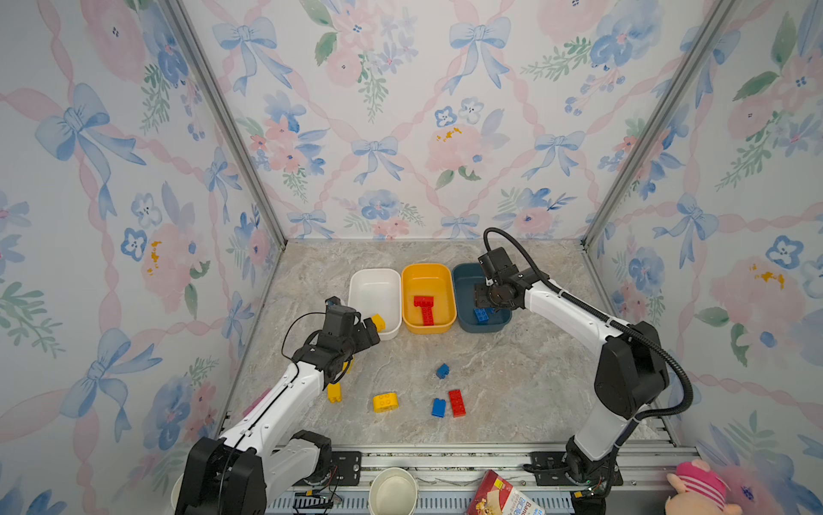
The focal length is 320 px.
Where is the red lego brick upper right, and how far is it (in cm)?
(419, 301), 102.8 cm
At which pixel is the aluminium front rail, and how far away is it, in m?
(442, 473), 0.755 m
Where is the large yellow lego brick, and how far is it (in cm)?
(387, 401), 82.1 cm
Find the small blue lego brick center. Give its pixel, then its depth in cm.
(444, 369), 89.7 cm
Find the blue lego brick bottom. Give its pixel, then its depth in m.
(438, 410), 0.836 m
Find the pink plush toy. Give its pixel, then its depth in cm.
(698, 483), 68.3 cm
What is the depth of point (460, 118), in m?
0.92
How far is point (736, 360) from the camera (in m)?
0.68
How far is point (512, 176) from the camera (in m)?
1.05
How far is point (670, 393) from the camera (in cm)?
86.7
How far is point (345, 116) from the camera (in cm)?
91.8
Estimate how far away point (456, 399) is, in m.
0.85
